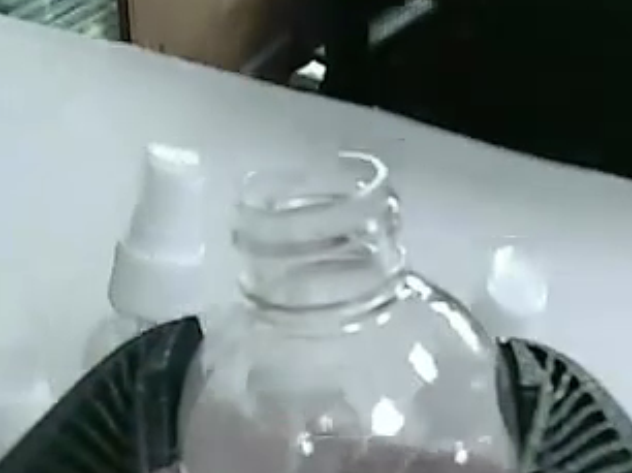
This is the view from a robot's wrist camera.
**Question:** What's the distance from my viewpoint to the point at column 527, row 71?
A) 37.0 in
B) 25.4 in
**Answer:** B

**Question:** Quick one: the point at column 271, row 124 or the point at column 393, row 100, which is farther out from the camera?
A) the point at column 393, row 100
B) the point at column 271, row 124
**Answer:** A

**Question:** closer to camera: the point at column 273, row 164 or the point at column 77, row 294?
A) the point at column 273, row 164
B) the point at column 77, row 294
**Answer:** B

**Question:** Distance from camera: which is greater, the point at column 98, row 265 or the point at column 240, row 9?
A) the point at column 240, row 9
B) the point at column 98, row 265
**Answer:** A

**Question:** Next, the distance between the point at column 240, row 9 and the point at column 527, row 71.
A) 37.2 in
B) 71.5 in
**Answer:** A

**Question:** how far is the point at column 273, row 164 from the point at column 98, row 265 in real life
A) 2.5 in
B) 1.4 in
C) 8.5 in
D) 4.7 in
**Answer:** D

